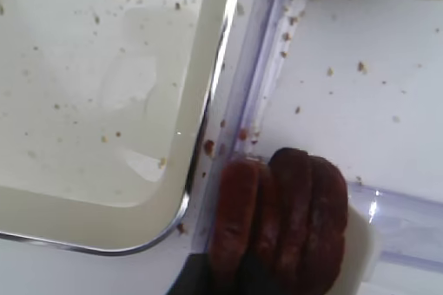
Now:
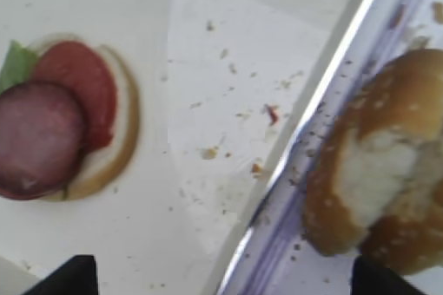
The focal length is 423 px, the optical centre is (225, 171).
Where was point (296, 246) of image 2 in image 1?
[285, 36]
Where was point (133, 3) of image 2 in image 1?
out of view
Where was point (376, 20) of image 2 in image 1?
out of view
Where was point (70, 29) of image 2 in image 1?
out of view
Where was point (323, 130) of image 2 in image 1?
out of view
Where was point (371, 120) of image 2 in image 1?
out of view
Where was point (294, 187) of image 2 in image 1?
out of view
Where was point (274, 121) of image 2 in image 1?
out of view
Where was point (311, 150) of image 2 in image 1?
out of view
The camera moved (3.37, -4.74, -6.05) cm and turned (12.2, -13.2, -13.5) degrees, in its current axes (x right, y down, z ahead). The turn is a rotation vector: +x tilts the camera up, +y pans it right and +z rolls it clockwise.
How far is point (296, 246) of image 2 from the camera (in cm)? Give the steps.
Same point in image 1: (285, 36)
Lens distortion: small
Corrected for the turn = (285, 36) rotated by (-12.2, 13.2, 13.5) degrees = (405, 154)
Parallax in x = 405 - 296 = 109 px
Pixels from centre = 405 - 225 = 180 px
Depth = (focal length * move right - pixels from centre * move ahead) / parallax = (423 * 3.37 - 180 * (-6.05)) / 109 = (1425.51 - (-1089)) / 109 = 2514.51 / 109 = 23.1 cm
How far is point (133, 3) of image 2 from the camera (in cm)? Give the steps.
Same point in image 1: out of view, so can't triangulate
Depth ≈ 23.5 cm
